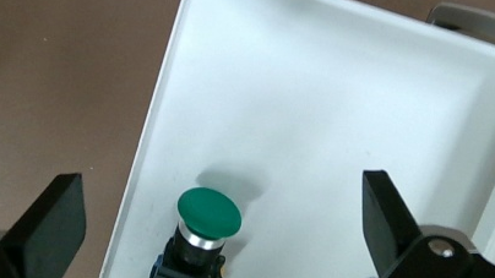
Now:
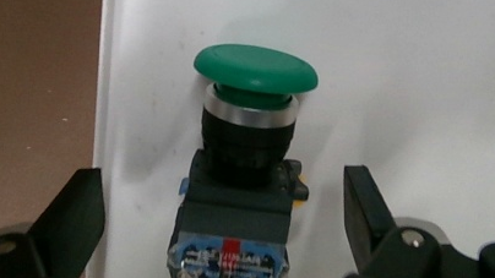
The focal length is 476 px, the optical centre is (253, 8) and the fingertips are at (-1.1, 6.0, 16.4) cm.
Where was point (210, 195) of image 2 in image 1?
[170, 273]
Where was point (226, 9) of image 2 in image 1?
[203, 166]
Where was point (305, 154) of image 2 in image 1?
[229, 254]
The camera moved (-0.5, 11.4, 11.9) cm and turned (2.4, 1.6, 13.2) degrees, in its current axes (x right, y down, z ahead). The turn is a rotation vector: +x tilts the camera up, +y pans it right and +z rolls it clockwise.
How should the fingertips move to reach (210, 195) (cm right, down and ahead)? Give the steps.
Same point in image 1: (170, 273)
Lens distortion: small
Without the rotation = (170, 273) rotated by (-2.4, -1.6, -13.2) degrees = (221, 315)
Disparity in y = 315 - 195 = 120 px
Pixels from centre = 315 - 8 = 307 px
Depth = (focal length * move down - pixels from centre * move ahead) / disparity = (476 * 11.4 - 307 * 11.9) / 120 = (5426.4 - 3653.3) / 120 = 1773.1 / 120 = 14.8 cm
Right of the camera = (x - centre x) * depth / focal length = (210 - 253) * 14.8 / 476 = -1.3 cm
Down from the camera = (y - centre y) * depth / focal length = (195 - 8) * 14.8 / 476 = 5.8 cm
From the fingertips = (right, down, depth) - fingertips = (-1.3, 5.8, 14.8) - (-1.1, 6.0, 16.4) = (-0.2, -0.2, -1.6) cm
Would closing now pinch that exact spot? yes
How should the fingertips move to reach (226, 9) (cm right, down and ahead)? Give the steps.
Same point in image 1: (203, 166)
Lens distortion: small
Without the rotation = (203, 166) rotated by (-2.4, -1.6, -13.2) degrees = (229, 198)
Disparity in y = 198 - 9 = 189 px
Pixels from centre = 198 - 8 = 190 px
Depth = (focal length * move down - pixels from centre * move ahead) / disparity = (476 * 11.4 - 190 * 11.9) / 189 = (5426.4 - 2261) / 189 = 3165.4 / 189 = 16.7 cm
Right of the camera = (x - centre x) * depth / focal length = (226 - 253) * 16.7 / 476 = -0.9 cm
Down from the camera = (y - centre y) * depth / focal length = (9 - 8) * 16.7 / 476 = 0.0 cm
From the fingertips = (right, down, depth) - fingertips = (-0.9, 0.0, 16.7) - (-1.1, 6.0, 16.4) = (0.2, -6.0, 0.3) cm
Would closing now pinch that exact spot? no
